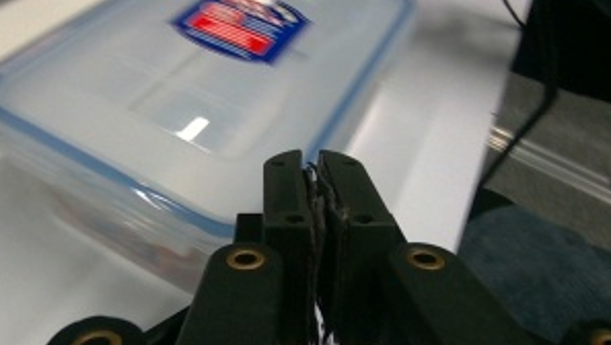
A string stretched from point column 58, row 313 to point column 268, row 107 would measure twelve centimetres.
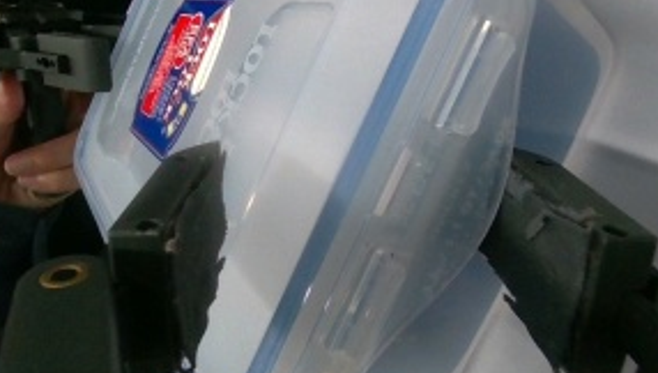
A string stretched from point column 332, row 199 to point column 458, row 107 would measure three centimetres.
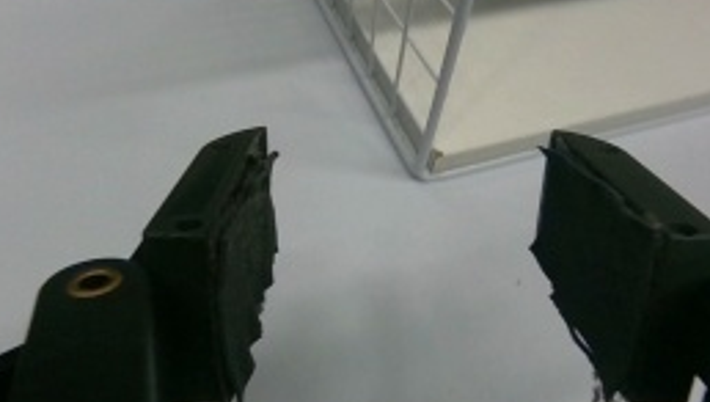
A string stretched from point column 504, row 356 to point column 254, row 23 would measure eighteen centimetres.
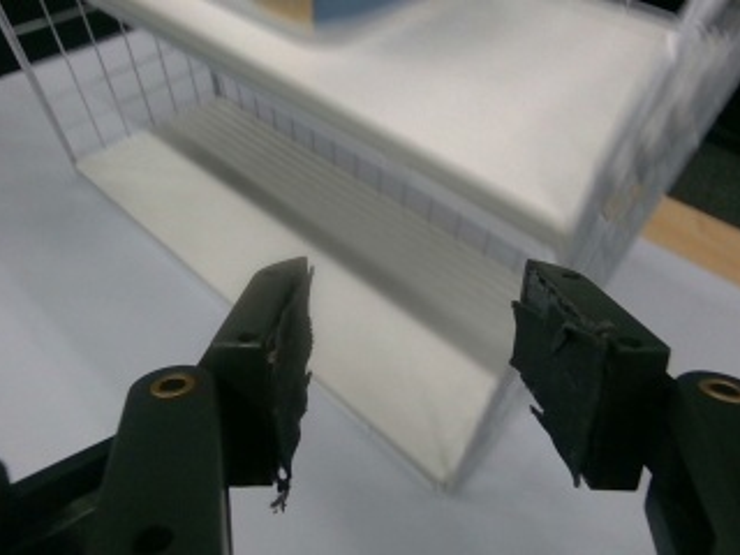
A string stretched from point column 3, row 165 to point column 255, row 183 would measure twenty-three centimetres.
